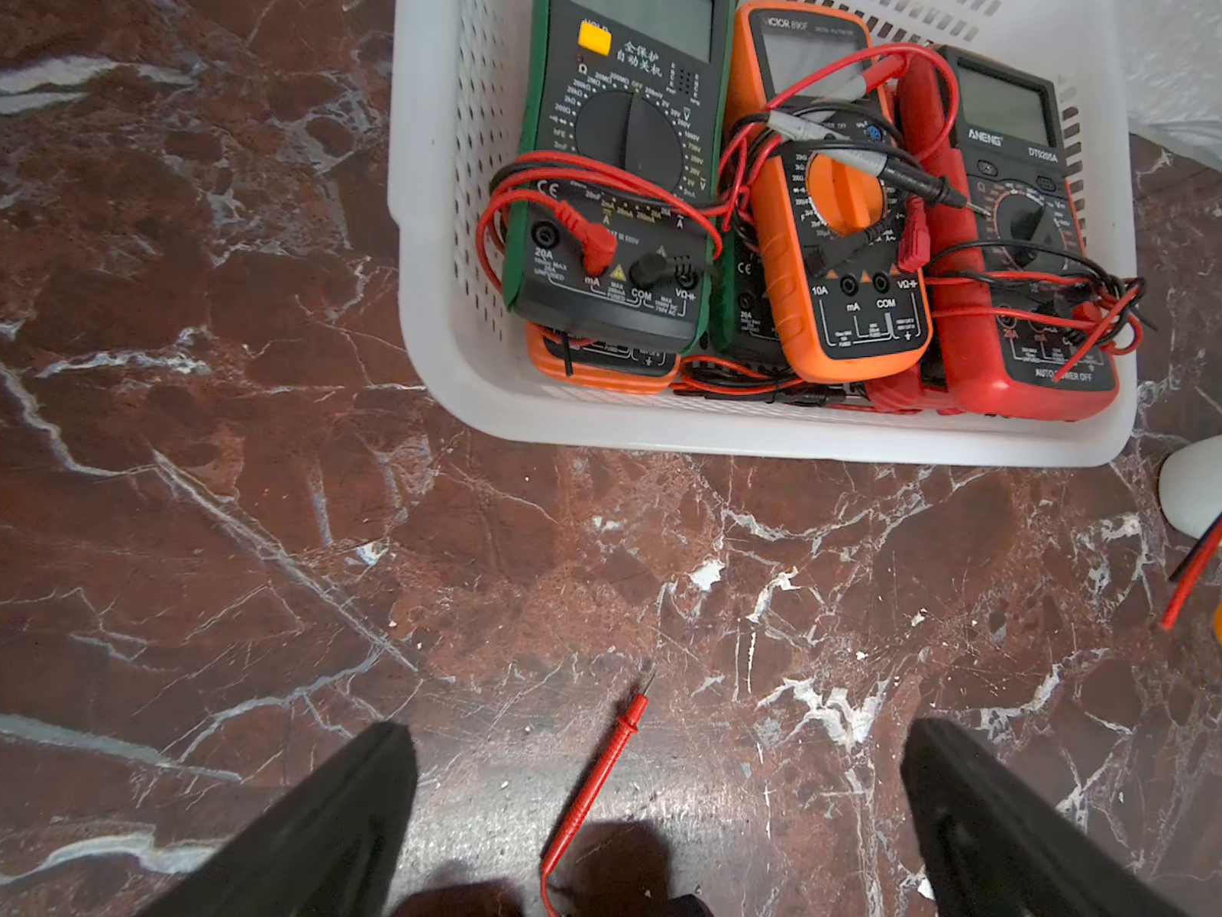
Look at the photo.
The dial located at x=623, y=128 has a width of 4 cm.
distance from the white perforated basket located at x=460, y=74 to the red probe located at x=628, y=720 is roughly 27 cm
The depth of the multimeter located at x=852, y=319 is 24 cm.
